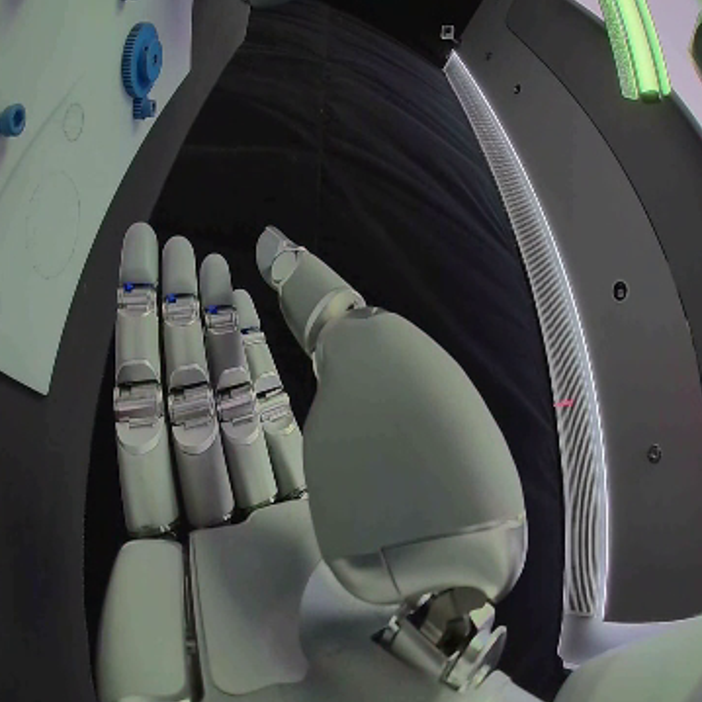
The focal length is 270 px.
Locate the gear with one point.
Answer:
(141,69)

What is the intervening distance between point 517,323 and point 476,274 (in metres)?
0.41

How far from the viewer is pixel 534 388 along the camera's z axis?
1.30 meters

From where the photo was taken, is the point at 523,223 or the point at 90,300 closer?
the point at 90,300

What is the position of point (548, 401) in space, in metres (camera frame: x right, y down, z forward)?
(1.235, 0.256, 1.377)

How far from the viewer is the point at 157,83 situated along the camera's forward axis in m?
0.18

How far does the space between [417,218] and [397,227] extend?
0.16 metres

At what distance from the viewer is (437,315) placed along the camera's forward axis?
3.143ft

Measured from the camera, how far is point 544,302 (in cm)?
156.2

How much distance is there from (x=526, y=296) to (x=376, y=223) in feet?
4.26

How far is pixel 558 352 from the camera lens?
1448 millimetres

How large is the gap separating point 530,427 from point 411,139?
1.38 meters

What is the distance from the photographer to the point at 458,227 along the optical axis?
1.23 metres

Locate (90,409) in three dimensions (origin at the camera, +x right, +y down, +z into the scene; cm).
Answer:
(-28.4, 5.5, 19.5)

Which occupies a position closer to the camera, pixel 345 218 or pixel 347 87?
pixel 345 218

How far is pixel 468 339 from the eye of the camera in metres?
1.04

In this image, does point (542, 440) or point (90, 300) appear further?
point (542, 440)

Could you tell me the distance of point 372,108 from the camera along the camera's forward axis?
1130 millimetres
